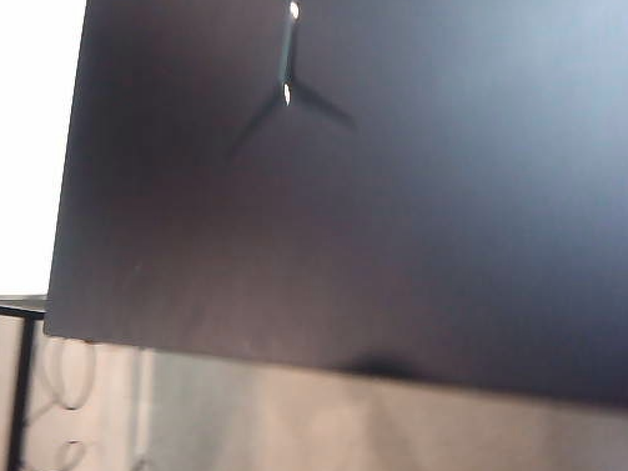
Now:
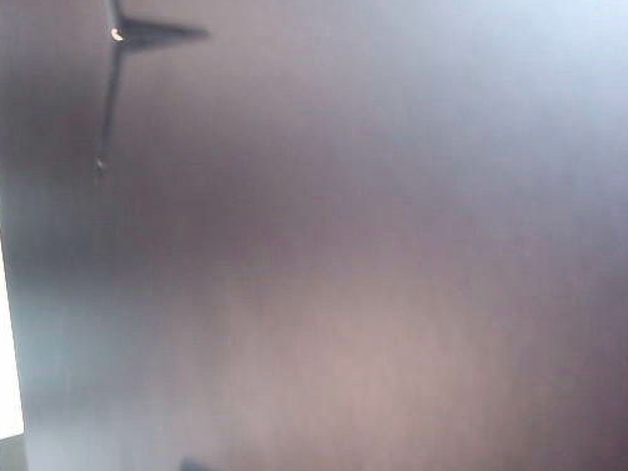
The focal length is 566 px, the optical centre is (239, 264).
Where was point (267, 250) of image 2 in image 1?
[346, 214]
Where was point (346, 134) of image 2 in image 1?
[410, 179]
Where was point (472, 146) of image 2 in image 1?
[461, 205]
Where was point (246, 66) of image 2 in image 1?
[364, 123]
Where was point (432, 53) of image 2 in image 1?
[458, 166]
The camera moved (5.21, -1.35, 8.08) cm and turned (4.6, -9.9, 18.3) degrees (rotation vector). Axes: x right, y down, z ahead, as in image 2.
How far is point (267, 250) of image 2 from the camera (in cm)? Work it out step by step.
Match in image 1: (346, 214)
Lens distortion: small
With the camera's turn undone = (346, 214) rotated by (-4.6, 9.9, -18.3) degrees = (434, 209)
Parallax in x = 434 − 267 = 167 px
Pixels from centre = 434 − 239 = 195 px
Depth = (focal length × move right − pixels from centre × move ahead) ÷ parallax = (566 × 5.21 − 195 × 8.08) ÷ 167 = (2948.86 − 1575.6) ÷ 167 = 1373.26 ÷ 167 = 8.2 cm
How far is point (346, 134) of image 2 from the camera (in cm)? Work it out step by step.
Match in image 1: (410, 179)
Lens distortion: small
With the camera's turn undone = (410, 179) rotated by (-4.6, 9.9, -18.3) degrees = (488, 152)
Parallax in x = 488 − 346 = 142 px
Pixels from centre = 488 − 239 = 249 px
Depth = (focal length × move right − pixels from centre × move ahead) ÷ parallax = (566 × 5.21 − 249 × 8.08) ÷ 142 = (2948.86 − 2011.92) ÷ 142 = 936.94 ÷ 142 = 6.6 cm
